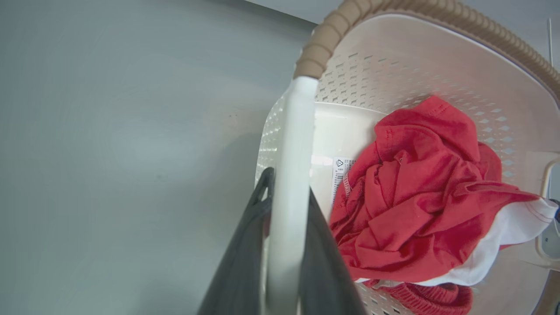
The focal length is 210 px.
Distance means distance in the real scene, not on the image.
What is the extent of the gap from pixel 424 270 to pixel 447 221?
0.046 m

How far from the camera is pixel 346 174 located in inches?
9.35

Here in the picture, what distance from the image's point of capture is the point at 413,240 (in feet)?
0.618

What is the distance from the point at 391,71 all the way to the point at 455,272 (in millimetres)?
177

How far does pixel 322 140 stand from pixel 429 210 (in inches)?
4.72

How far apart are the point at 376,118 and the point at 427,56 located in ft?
0.330

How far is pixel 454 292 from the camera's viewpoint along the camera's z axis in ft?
0.570

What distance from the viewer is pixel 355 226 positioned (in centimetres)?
21.4

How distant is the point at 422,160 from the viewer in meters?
0.197

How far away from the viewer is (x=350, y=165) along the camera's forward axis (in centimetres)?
24.1

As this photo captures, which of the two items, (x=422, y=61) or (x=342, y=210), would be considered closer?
(x=422, y=61)

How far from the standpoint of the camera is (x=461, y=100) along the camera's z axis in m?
0.197

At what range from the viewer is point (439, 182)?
18.9 cm

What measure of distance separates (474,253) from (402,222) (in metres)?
0.068

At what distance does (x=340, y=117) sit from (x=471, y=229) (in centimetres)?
16.0

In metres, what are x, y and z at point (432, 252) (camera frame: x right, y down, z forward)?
(0.127, 0.071, 0.174)

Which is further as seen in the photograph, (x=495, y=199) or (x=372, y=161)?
(x=372, y=161)

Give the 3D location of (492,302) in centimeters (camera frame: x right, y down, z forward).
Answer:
(22.6, 14.3, 21.2)

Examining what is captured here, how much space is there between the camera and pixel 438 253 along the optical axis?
17.9cm

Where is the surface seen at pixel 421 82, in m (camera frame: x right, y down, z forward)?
(0.124, -0.076, 0.185)
